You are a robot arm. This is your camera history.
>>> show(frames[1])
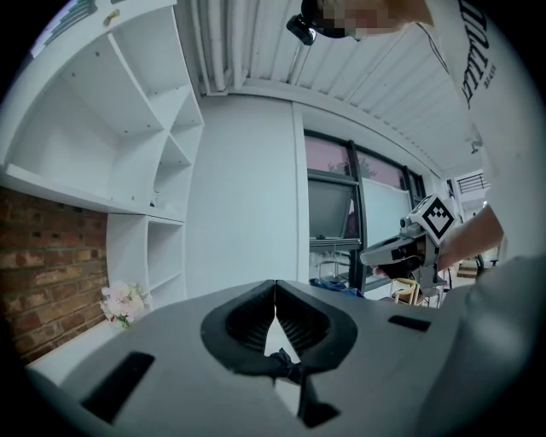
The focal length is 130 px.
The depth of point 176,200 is 23.0 in.
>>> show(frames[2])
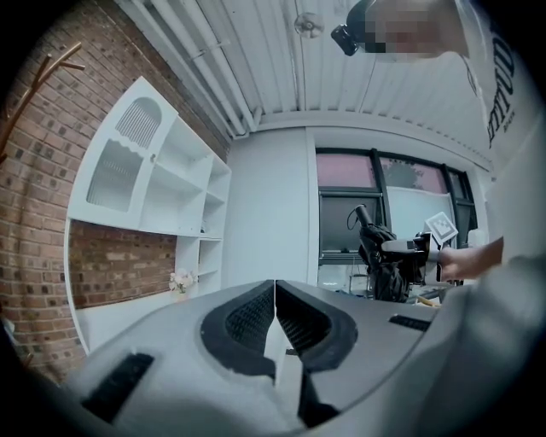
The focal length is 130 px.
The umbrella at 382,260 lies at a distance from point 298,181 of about 48.1 in.
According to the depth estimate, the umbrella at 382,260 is 9.8 in from the camera.
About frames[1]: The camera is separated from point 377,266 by 7.7 in.
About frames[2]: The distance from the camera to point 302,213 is 50.7 in.
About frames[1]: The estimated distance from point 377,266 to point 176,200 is 32.3 in.
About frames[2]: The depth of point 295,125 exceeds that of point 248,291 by 53.6 in.
